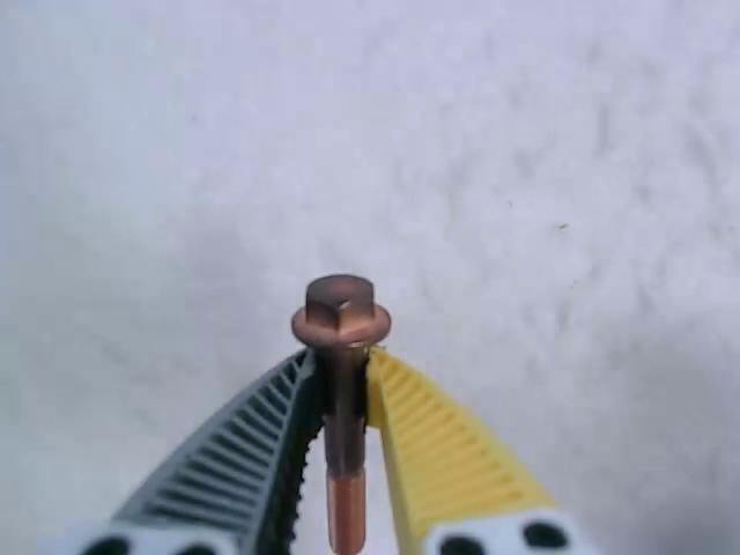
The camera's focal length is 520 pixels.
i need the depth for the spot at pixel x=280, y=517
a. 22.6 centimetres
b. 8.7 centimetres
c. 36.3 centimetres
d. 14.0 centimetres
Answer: b.
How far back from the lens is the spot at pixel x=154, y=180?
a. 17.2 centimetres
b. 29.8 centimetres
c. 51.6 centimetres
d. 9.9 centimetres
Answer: a.
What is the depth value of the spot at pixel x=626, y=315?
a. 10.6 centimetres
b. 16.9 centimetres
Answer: b.
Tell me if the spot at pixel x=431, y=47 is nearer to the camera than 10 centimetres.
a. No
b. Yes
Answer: a.
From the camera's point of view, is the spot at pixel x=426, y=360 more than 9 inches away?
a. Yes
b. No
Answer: b.
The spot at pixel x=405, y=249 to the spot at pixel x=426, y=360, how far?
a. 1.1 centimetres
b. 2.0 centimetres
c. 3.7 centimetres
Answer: c.
